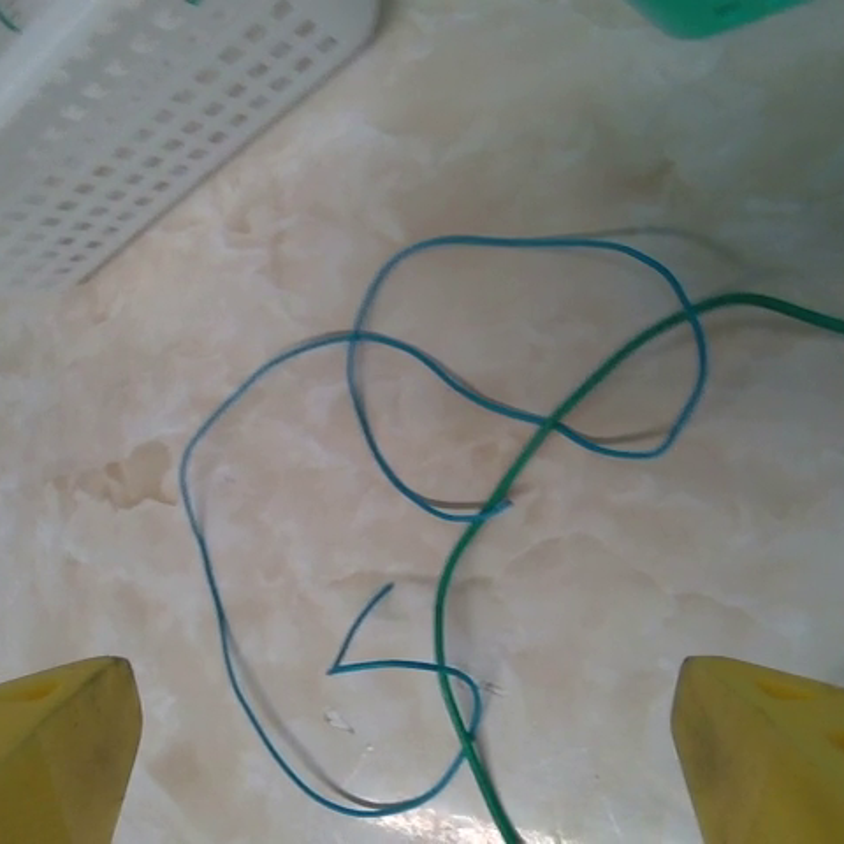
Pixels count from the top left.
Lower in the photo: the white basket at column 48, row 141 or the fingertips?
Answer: the fingertips
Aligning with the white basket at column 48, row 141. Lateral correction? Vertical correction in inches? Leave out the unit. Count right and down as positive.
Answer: -4.2, -2.4
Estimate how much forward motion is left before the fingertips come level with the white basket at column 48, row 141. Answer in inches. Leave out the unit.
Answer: 6.1
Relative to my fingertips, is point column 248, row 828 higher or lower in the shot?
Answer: lower
